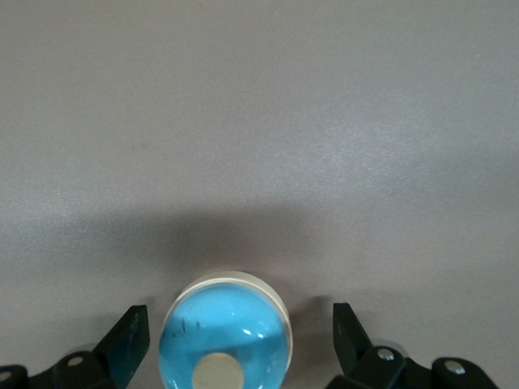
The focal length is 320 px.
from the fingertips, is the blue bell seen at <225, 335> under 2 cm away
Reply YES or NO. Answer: NO
